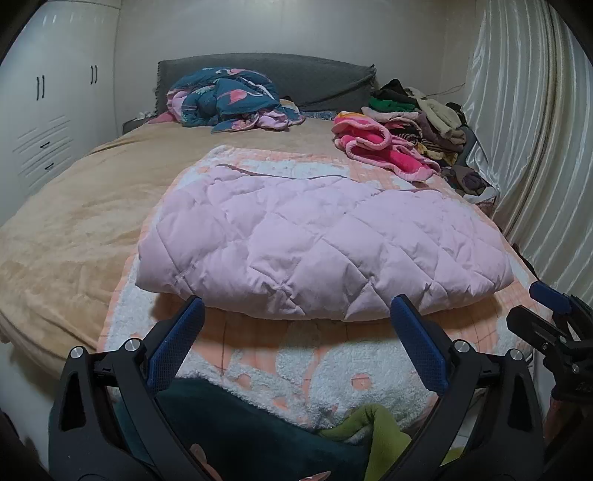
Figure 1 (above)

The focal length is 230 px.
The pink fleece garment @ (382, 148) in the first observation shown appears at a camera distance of 83.6 centimeters.
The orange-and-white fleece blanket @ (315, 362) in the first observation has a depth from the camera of 23.8 centimeters.
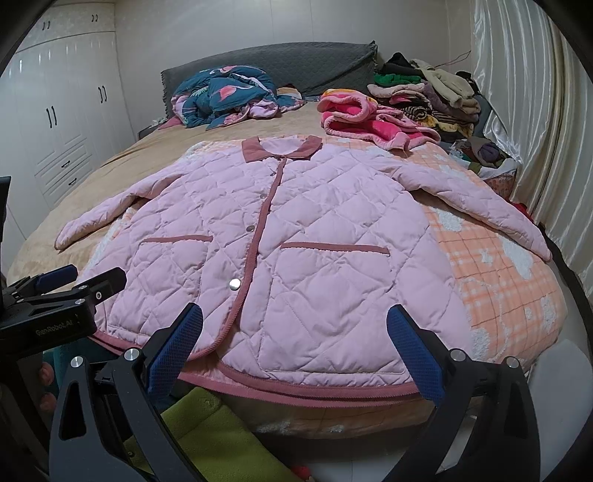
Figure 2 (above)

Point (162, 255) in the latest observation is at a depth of 29.1 centimeters.
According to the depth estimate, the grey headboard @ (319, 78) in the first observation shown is 175.1 centimeters from the camera.
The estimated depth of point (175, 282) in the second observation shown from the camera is 26.0 centimeters.
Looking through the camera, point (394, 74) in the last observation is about 130.6 centimeters away.
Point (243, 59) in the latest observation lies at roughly 157.2 centimeters from the camera.
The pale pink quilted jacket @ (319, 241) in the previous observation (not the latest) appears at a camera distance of 24.9 centimeters.
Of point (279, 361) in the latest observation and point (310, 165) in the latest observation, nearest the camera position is point (279, 361) in the latest observation.
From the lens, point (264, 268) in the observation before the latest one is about 22.4 centimeters away.
